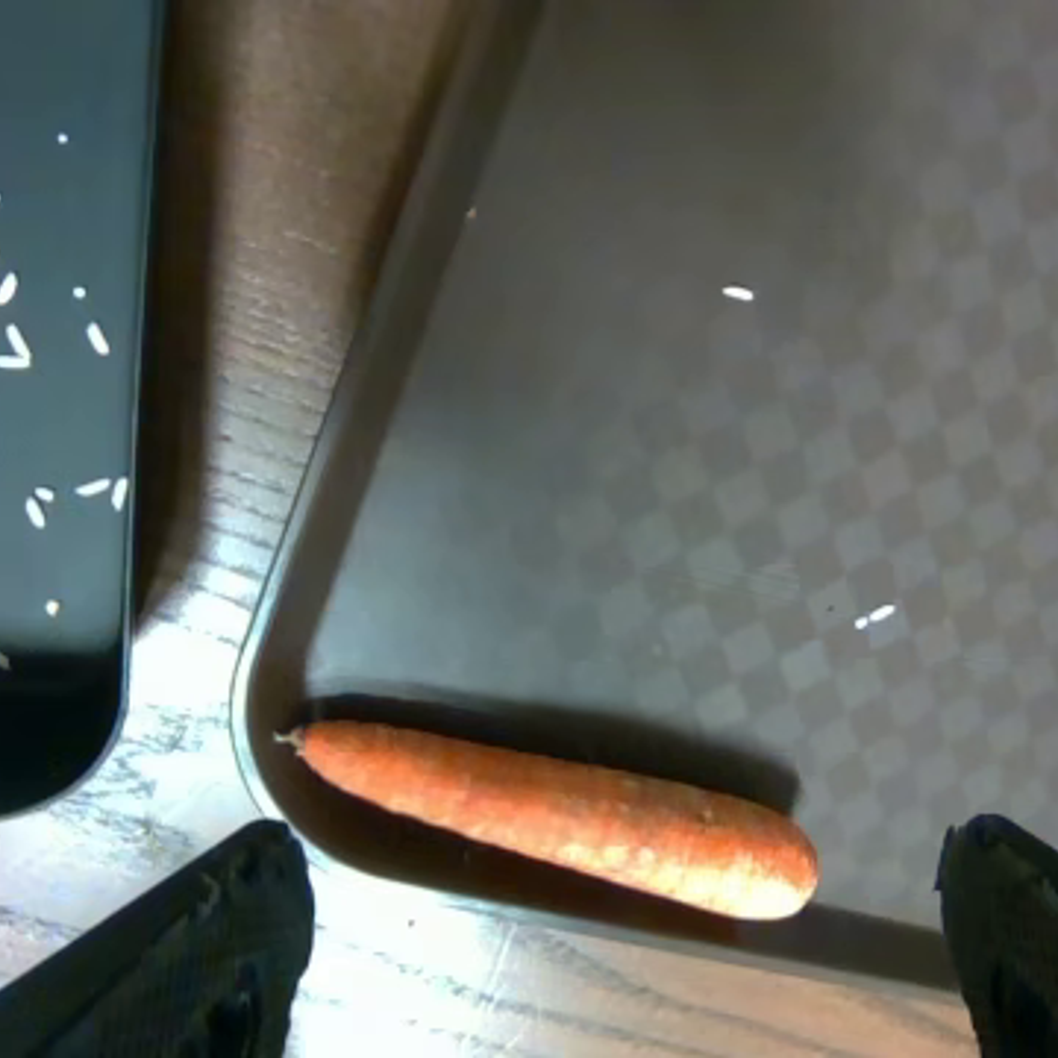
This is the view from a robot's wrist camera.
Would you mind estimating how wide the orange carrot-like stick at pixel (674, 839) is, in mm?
23 mm
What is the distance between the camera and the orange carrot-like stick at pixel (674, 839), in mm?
226 mm
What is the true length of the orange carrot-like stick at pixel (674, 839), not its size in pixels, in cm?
12.9 cm
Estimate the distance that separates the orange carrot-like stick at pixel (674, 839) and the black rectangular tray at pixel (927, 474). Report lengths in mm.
112 mm
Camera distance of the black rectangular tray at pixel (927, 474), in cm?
24.7 cm
